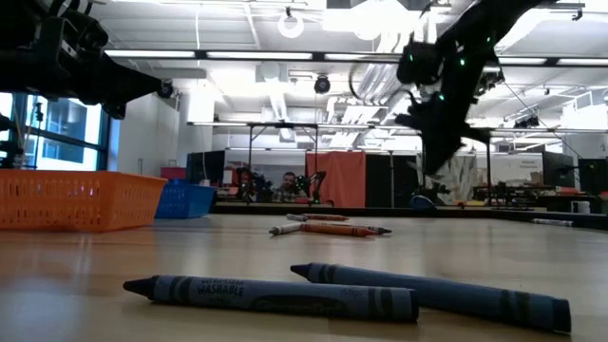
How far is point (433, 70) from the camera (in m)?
0.527
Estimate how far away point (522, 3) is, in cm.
46.1
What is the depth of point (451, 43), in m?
0.499
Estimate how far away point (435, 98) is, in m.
0.536
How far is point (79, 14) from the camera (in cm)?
39.2
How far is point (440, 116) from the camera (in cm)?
51.8
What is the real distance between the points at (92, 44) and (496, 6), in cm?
58.5
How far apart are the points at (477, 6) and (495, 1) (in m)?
0.024
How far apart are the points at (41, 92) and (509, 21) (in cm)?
66.7
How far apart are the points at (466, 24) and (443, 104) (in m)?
0.124
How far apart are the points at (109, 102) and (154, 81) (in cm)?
6.6
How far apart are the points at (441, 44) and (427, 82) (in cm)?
6.3
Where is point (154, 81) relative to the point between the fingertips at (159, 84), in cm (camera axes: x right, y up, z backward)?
-0.3, 0.2, 0.6
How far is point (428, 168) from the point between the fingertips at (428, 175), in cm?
1.5
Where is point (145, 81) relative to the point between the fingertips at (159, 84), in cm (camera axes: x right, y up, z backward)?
-1.3, 0.1, 1.1
